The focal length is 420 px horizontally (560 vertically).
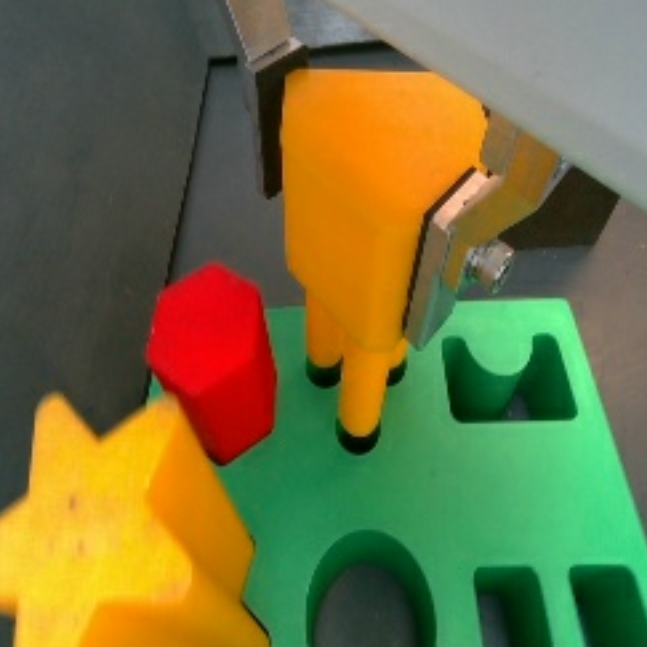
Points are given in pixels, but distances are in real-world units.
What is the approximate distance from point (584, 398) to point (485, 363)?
0.158ft

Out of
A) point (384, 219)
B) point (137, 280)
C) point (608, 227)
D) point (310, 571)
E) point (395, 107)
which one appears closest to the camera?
point (384, 219)

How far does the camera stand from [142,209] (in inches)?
12.35

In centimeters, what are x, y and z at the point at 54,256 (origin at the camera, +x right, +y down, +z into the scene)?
(-16.5, -3.1, 25.2)

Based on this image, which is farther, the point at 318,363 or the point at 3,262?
the point at 3,262

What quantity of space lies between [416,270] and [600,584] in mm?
152

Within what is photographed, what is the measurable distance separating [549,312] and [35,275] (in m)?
0.294

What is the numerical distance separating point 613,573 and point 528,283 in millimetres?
163

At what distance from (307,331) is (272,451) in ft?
0.155

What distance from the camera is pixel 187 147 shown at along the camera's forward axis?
1.223ft

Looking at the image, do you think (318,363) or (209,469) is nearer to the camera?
(209,469)

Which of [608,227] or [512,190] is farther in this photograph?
[608,227]

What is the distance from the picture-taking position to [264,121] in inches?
5.54

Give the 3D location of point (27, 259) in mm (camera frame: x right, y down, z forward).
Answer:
(-173, -28, 240)

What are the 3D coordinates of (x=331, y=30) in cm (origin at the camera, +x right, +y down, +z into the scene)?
(0.8, -23.2, 43.9)

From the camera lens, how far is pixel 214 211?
351mm

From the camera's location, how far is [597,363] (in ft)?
0.892

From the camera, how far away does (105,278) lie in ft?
0.897

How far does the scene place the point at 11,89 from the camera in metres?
0.266

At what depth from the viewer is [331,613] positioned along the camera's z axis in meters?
0.214

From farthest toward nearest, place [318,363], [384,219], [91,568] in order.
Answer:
1. [318,363]
2. [384,219]
3. [91,568]

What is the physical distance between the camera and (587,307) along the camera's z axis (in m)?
0.292

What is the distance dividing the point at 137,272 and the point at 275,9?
20.1 centimetres
